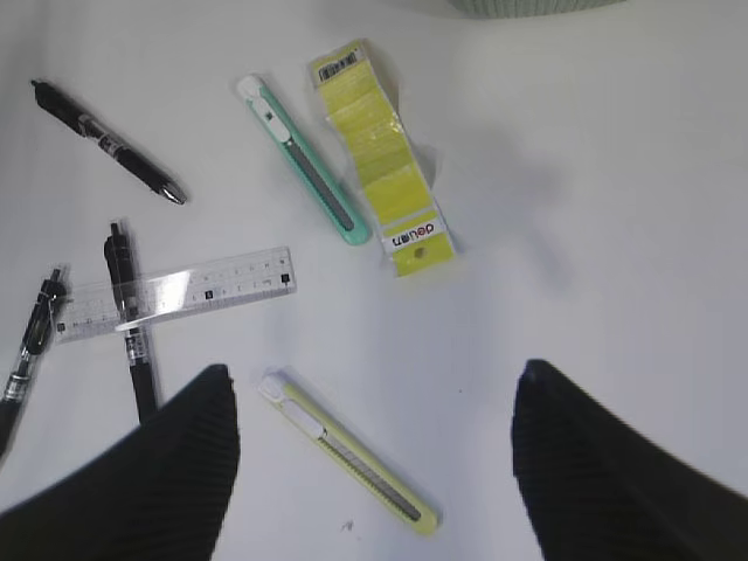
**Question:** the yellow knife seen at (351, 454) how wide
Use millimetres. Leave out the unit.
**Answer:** 17

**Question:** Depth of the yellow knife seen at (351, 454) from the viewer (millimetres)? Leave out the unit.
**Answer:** 331

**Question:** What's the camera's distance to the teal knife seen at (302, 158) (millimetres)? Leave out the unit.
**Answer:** 350

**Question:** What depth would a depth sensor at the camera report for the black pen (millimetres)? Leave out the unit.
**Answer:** 370

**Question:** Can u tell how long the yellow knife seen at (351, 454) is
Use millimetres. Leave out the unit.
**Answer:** 129

